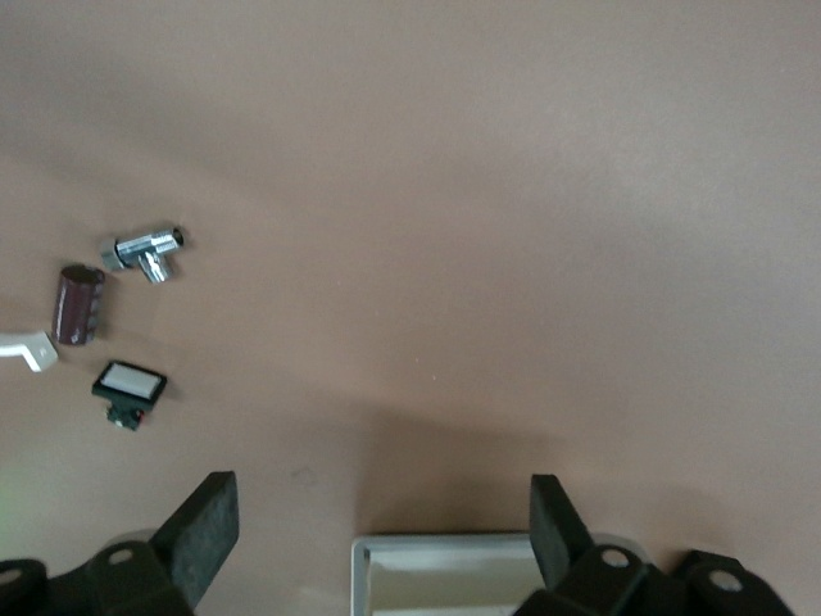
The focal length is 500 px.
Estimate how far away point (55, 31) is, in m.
0.322
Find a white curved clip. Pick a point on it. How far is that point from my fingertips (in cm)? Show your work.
Where the fingertips would meet: pixel (383, 501), depth: about 16.4 cm
White curved clip: pixel (35, 347), depth: about 40.9 cm
Ahead = object depth - fingertip depth = 40.9 - 16.4 = 24.5 cm
Right of the fingertips: about -30.5 cm
Down from the fingertips: about -3.4 cm
Distance = sqrt(ahead^2 + right^2 + down^2) = sqrt(24.5^2 + (-30.5)^2 + (-3.4)^2) = 39.3 cm
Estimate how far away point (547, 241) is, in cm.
40.9
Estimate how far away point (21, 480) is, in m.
0.494
